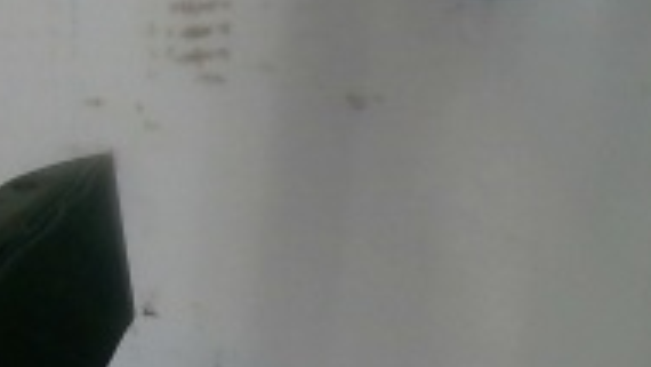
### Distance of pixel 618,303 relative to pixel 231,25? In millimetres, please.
211 millimetres

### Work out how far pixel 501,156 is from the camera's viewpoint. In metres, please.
0.319 metres

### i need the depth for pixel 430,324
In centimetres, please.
33.7 centimetres

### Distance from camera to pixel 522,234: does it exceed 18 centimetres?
Yes

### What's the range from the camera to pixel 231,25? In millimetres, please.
338 millimetres

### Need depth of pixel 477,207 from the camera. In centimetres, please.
32.4 centimetres

